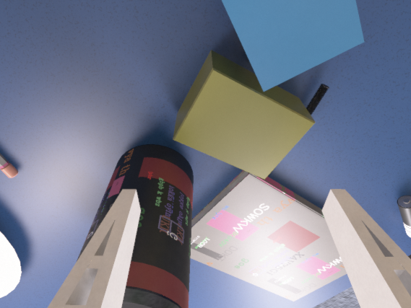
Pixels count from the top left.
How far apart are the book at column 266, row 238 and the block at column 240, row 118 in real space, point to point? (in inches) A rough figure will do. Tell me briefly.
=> Straight line: 6 inches.
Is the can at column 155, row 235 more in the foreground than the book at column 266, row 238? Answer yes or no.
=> yes
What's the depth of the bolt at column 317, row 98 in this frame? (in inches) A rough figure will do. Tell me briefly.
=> 7 inches or so.
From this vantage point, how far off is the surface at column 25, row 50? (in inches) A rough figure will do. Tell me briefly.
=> Around 7 inches.
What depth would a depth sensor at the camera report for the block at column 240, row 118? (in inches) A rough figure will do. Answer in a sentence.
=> It's about 6 inches away.
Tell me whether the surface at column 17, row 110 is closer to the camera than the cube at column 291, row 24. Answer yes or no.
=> no
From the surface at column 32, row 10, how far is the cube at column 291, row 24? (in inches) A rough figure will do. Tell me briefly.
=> Roughly 6 inches in a straight line.
